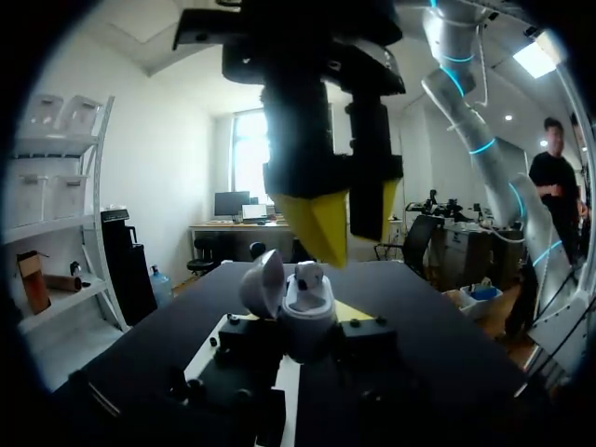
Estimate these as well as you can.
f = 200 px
Operator: Where along the depth axis is the spot at 170,114, counting from the camera? Reply in plain English.
Robot: I'd say 1.69m.
Operator: At what distance from the camera does the spot at 165,270 appear? Reply in plain English.
Robot: 1.80m, roughly.
Operator: I need to know which is nearer the camera, the spot at 401,264 or the spot at 277,225. Reply in plain English.
Robot: Looks like the spot at 401,264.
Operator: From the camera's point of view, is the spot at 407,317 or the spot at 291,383 farther away? Reply in plain English.
Robot: The more distant is the spot at 407,317.
Operator: depth from camera for the spot at 232,127
Reply in plain English.
Robot: 2.83m, roughly.
Operator: If I drew a straight line from the spot at 277,225 to the spot at 407,317, how long would it be? Reply in plain English.
Robot: ~1.95m
Operator: Can you estimate how far the spot at 401,264 is from the spot at 165,270? Reply in plain English.
Robot: approx 2.32m
